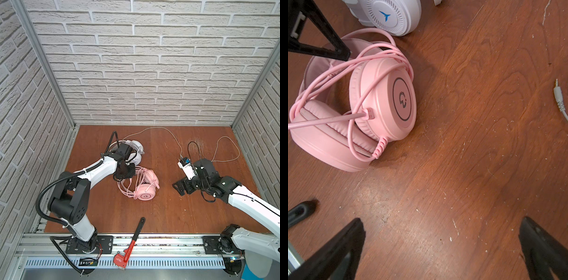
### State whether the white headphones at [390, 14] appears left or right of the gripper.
left

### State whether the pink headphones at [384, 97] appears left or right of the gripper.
left

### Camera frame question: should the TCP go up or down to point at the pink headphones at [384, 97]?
up

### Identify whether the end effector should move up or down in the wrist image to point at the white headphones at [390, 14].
up

